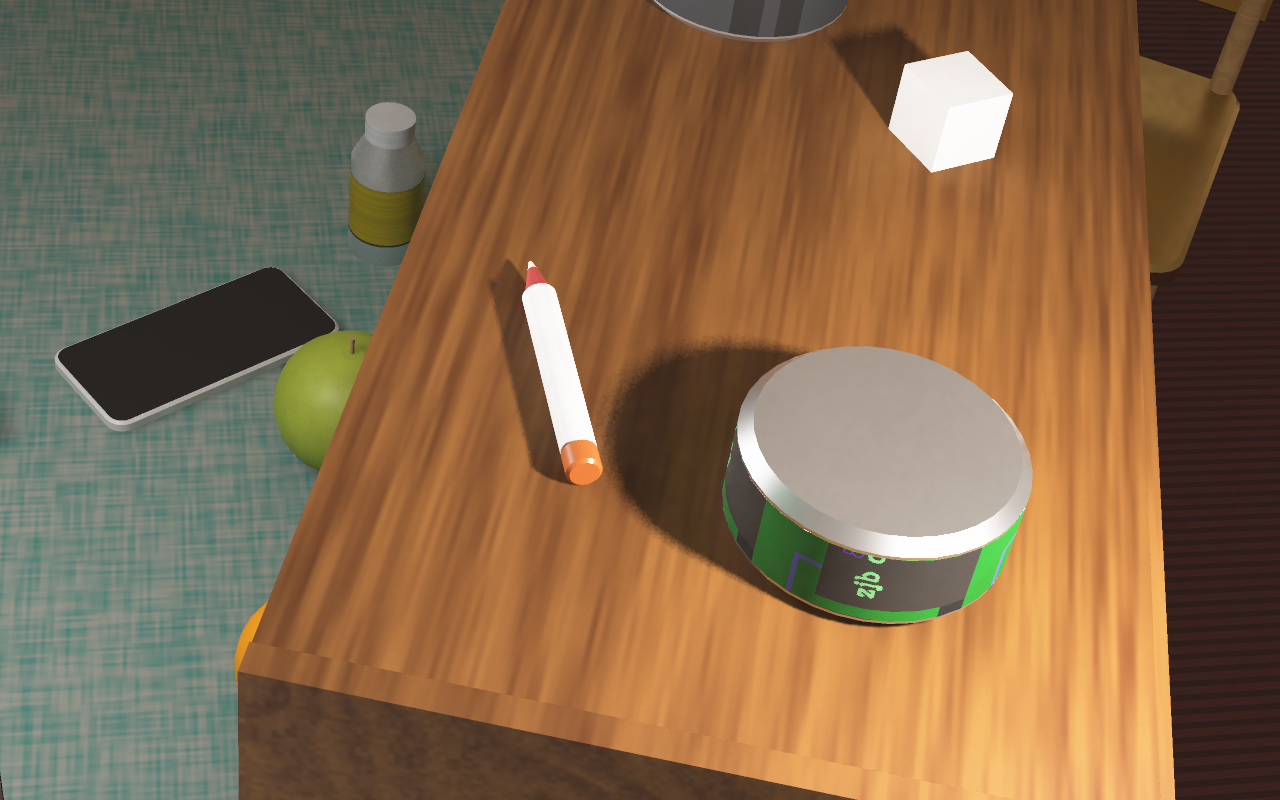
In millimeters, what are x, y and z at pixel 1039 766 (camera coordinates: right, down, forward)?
(106, 97, 543)

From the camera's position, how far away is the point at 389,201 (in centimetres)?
123.8

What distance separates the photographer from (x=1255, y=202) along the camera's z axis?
3118 millimetres

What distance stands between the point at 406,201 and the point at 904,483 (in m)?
0.726

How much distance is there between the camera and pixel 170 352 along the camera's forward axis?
46.40 inches

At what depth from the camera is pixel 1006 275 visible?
0.697 meters

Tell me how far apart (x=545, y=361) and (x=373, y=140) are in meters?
0.629

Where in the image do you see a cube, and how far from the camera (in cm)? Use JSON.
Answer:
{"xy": [950, 111], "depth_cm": 71.8}

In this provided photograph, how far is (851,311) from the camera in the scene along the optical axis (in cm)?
67.2

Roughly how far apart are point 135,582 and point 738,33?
0.474 metres

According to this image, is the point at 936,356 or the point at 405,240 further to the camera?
the point at 405,240

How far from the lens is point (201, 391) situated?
1.160 metres

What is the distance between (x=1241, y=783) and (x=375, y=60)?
1377 mm

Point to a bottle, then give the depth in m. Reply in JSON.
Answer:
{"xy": [385, 185], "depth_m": 1.229}

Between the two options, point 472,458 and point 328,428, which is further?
point 328,428

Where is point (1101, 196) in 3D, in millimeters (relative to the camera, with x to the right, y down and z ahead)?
(166, -73, 738)

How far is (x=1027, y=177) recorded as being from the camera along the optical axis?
74.1 cm

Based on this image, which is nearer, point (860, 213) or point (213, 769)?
point (860, 213)

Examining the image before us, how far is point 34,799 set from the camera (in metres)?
0.957
